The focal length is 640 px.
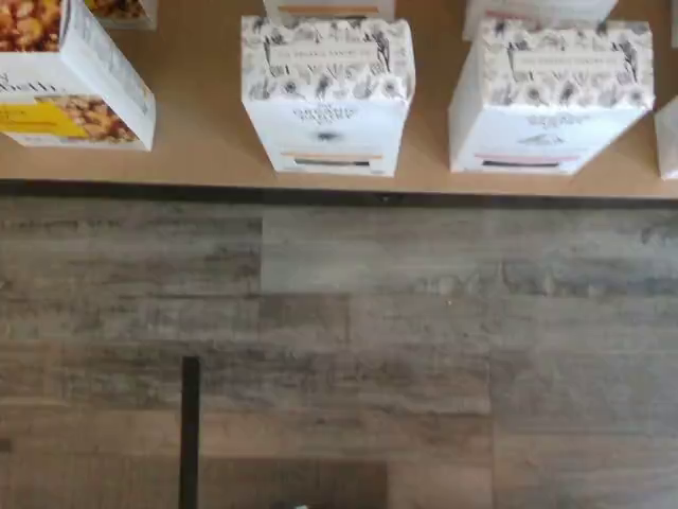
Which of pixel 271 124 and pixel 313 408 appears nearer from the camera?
pixel 271 124

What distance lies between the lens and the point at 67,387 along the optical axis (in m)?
0.686

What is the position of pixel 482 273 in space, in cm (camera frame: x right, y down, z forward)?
(14.6, 0.7, 69.3)

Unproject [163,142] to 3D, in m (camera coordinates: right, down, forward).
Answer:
(-0.186, -0.124, 0.646)

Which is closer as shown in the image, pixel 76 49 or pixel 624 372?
pixel 76 49

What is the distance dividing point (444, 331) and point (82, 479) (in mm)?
411

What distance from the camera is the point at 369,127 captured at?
0.508m

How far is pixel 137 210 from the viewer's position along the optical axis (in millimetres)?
713

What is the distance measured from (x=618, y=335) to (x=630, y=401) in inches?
2.70

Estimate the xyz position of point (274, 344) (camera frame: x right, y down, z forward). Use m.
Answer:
(-0.079, 0.084, 0.687)

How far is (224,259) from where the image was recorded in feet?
2.307

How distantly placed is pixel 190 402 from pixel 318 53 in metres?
0.399

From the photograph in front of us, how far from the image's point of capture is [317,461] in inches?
26.31

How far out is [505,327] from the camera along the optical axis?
2.241 ft

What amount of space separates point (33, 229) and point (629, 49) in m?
0.615

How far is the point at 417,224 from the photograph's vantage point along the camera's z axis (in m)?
0.704

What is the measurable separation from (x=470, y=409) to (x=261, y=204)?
12.49 inches

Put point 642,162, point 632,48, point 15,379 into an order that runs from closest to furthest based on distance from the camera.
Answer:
point 632,48, point 642,162, point 15,379

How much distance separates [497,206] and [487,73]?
0.844 ft

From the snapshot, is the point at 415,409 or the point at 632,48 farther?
the point at 415,409

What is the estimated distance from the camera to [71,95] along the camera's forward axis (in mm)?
514

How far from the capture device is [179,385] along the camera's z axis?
0.683 meters

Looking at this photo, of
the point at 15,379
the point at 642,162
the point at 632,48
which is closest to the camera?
the point at 632,48
